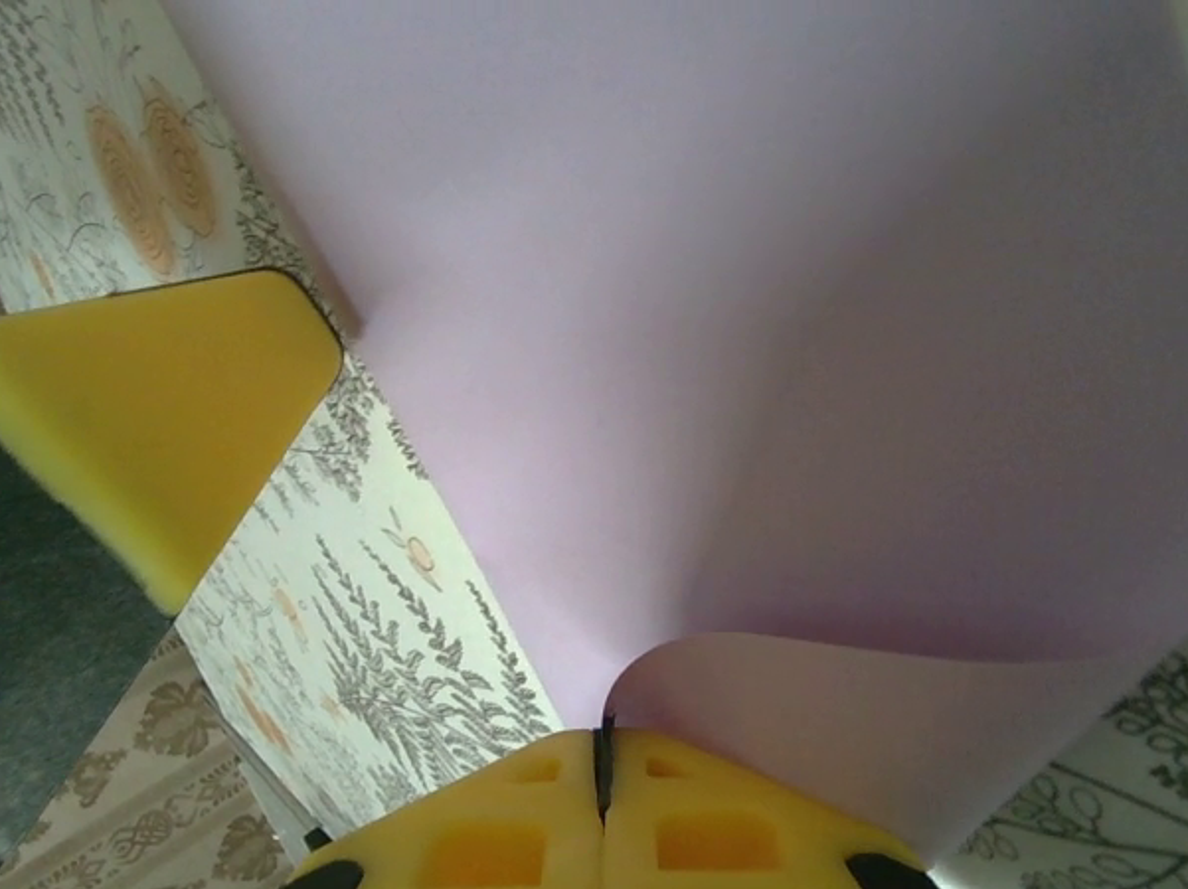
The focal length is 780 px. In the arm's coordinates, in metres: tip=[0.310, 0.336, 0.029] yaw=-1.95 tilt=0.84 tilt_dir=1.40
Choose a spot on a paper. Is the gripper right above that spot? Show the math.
Paper: pixel (791, 321)
Where the gripper would land: (659, 719)
Offset right in the image ≈ 0.008 m
Offset up in the image ≈ 0.055 m
Image right, in the arm's axes = (cos(yaw), sin(yaw)) = (cos(-1.95), sin(-1.95)) = (-0.370, -0.929)
Image up, in the arm's axes = (-sin(yaw), cos(yaw)) = (0.929, -0.370)
Move = offset right × image right + offset up × image up = 0.008 × (-0.370, -0.929) + 0.055 × (0.929, -0.370) = (0.048, -0.028) m
Target = tip + move = (0.310, 0.336) + (0.048, -0.028) = (0.358, 0.308) m
Length of the move = √(0.048² + (-0.028)²) = 0.056 m
Lined up (within 0.02 m)? 0.056 ≥ 0.02, so no
